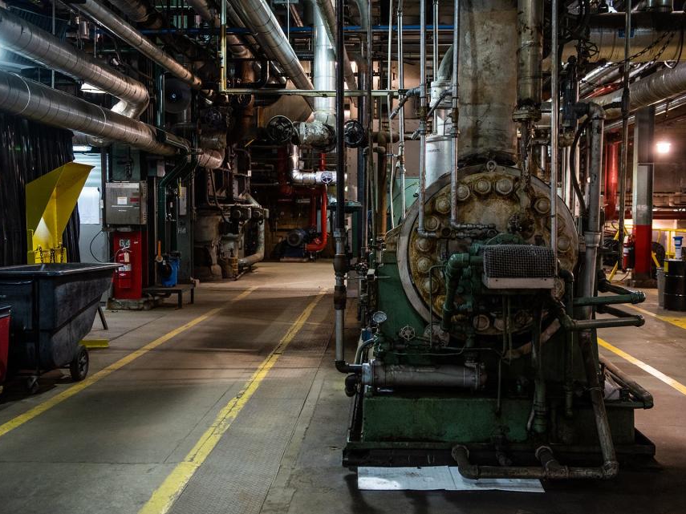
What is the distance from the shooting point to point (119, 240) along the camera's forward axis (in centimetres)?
1087

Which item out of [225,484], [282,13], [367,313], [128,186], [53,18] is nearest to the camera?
[225,484]

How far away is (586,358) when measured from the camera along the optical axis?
3917 mm

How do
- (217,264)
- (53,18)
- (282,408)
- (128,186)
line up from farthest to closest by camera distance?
(217,264) > (128,186) > (53,18) > (282,408)

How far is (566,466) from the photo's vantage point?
11.8ft

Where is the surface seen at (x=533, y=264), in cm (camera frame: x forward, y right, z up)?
(346, 110, -4)

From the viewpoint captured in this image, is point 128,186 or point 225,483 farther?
point 128,186

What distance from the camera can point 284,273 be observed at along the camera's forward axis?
1778 cm

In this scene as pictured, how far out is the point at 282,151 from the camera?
1976 centimetres

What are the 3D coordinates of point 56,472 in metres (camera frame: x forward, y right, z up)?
(4.00, -1.91, -1.44)

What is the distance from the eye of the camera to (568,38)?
4.67 meters

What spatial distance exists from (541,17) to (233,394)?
4178 mm

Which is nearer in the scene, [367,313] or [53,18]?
[367,313]

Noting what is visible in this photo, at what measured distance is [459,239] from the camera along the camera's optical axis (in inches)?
161

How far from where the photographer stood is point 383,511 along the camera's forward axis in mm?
3450

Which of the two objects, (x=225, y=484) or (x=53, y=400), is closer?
(x=225, y=484)

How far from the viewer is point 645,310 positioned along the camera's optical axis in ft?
36.6

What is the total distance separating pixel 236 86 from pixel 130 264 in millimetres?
4029

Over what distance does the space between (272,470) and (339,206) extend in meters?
1.85

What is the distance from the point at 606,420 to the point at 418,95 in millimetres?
2833

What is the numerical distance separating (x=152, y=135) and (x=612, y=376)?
26.5 feet

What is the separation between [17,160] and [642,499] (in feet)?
24.4

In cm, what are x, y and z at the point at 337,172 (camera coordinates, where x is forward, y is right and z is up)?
(423, -4, 60)
